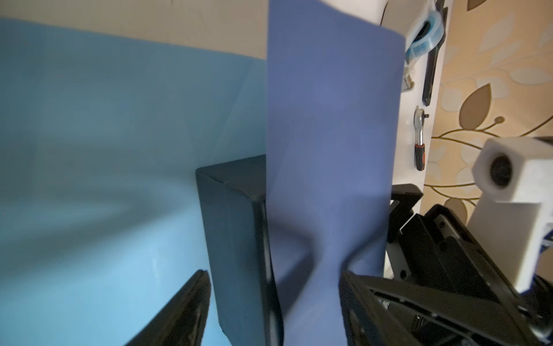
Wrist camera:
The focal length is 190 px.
(1) What left/right and up/down correction puts the gift box at pixel (x=234, y=240) dead ahead of the jaws?
Solution: Left: 0.02 metres; up: 0.01 metres.
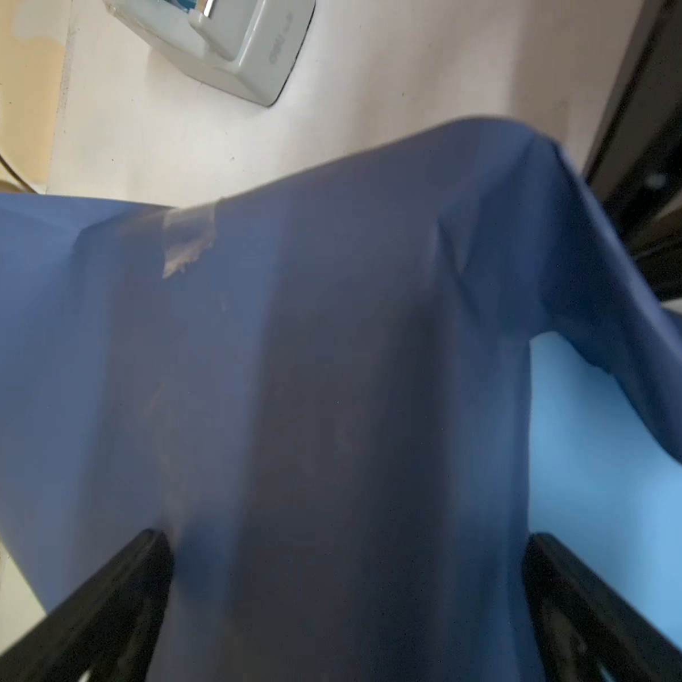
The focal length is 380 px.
(2) What left/right and up/down correction puts the tape dispenser at pixel (x=244, y=54) dead ahead of the jaws?
Solution: Left: 0.05 metres; up: 0.12 metres.
